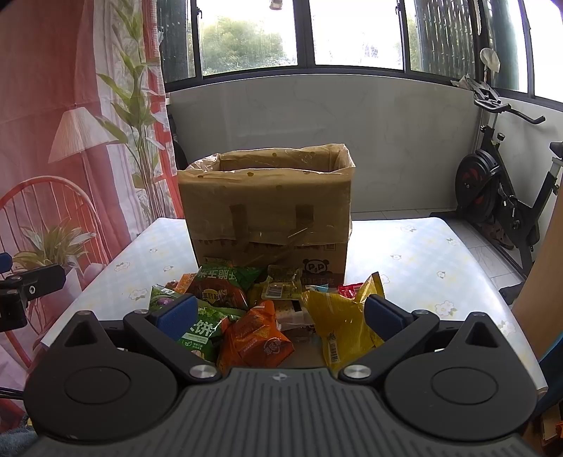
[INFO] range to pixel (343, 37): 54.1 in
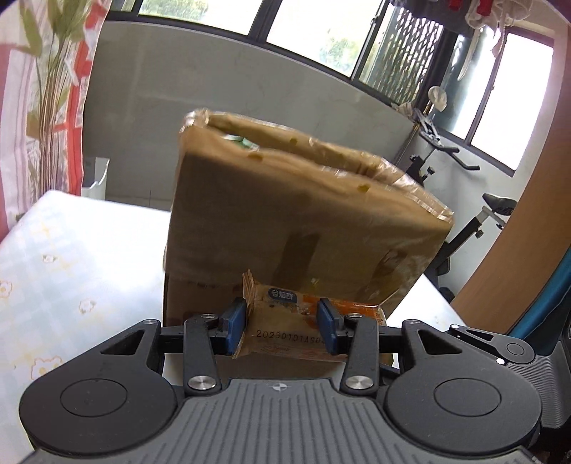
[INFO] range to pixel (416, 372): 2.3 in
